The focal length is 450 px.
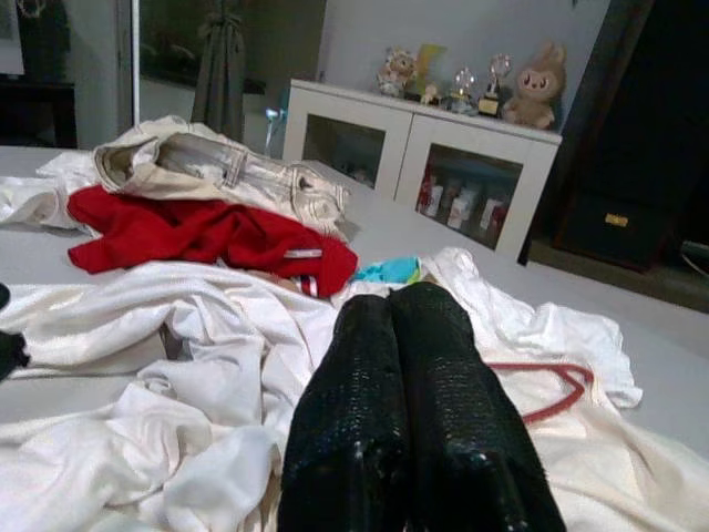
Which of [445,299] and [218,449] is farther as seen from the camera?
[218,449]

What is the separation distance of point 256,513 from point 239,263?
0.286m

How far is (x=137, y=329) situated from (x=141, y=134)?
14.75 inches

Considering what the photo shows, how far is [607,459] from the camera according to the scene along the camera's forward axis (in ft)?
1.006

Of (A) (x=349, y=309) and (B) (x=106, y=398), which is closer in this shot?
(A) (x=349, y=309)

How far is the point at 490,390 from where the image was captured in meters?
0.065

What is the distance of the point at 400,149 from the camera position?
50.87 inches

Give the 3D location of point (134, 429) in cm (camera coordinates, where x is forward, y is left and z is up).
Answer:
(26.2, 13.1, -10.0)

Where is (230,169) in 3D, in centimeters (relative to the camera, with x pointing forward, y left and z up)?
(58.8, 16.5, 12.1)

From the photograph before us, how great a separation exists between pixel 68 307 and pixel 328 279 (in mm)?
260

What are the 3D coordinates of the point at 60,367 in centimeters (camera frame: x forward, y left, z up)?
(32.3, 21.6, -7.8)

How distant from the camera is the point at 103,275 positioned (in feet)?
1.552

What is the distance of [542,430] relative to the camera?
33.7 cm

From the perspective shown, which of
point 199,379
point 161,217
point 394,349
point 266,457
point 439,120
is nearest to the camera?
point 394,349

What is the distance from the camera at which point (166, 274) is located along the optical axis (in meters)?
0.354

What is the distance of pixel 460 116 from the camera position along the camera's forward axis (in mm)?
1211

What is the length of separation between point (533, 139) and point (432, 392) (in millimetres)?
1226

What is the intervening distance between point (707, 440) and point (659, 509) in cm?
19.5

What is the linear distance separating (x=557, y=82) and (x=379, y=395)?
1581mm

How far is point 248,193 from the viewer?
0.588m

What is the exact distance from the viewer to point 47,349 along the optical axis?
0.328 m

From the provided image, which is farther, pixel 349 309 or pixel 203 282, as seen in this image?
pixel 203 282

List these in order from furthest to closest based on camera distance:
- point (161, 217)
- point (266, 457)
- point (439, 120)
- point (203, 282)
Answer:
point (439, 120) → point (161, 217) → point (203, 282) → point (266, 457)
